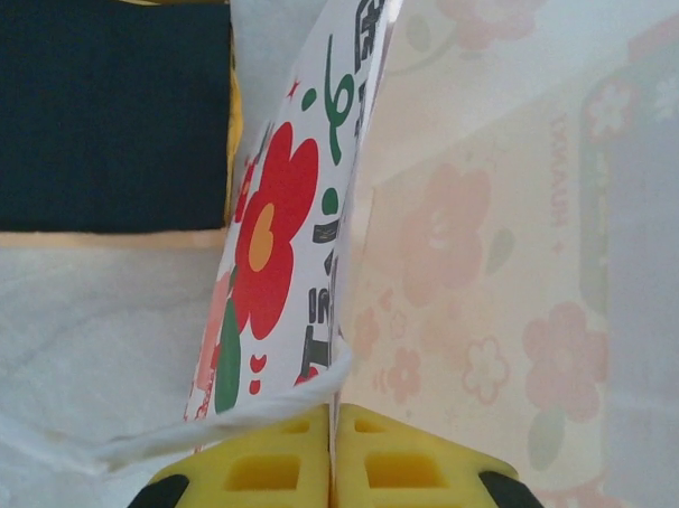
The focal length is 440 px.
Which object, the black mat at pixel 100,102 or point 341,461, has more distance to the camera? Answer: The black mat at pixel 100,102.
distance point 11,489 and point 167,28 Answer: 35.5 centimetres.
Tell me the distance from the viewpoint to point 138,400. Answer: 32.0 centimetres.
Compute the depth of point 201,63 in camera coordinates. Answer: 34.9 centimetres.
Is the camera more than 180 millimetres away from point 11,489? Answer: Yes.
